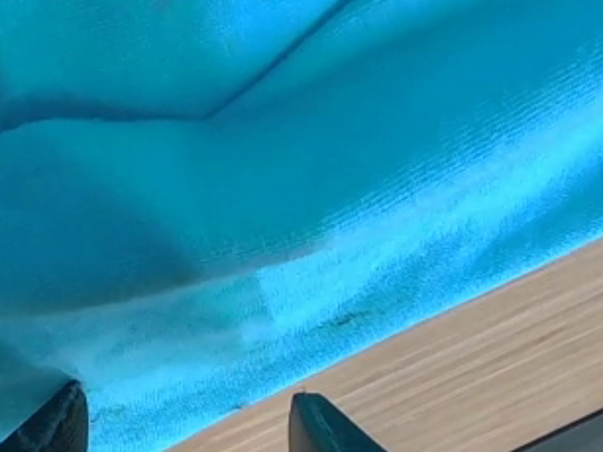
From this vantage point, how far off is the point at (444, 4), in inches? 4.4
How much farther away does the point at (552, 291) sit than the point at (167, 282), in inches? 4.2
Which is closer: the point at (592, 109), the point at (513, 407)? point at (592, 109)
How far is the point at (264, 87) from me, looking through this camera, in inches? 4.3
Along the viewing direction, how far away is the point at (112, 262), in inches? 3.9
